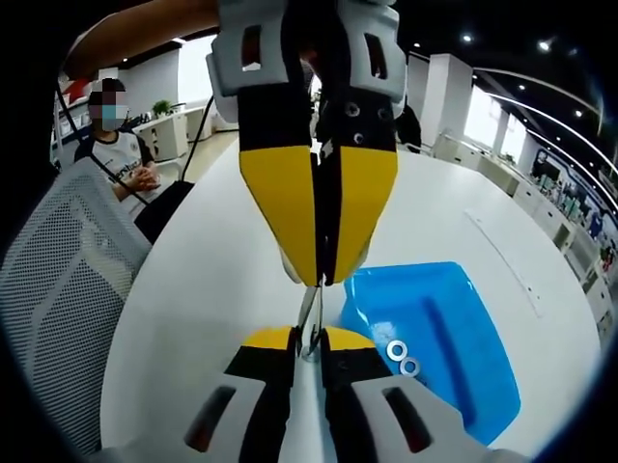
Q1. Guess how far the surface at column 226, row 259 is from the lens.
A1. 21.3cm or so.

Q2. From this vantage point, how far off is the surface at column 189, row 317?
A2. The camera is 15.2cm from the surface at column 189, row 317.

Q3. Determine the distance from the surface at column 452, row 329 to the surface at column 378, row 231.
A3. Best guess: 16.6cm.

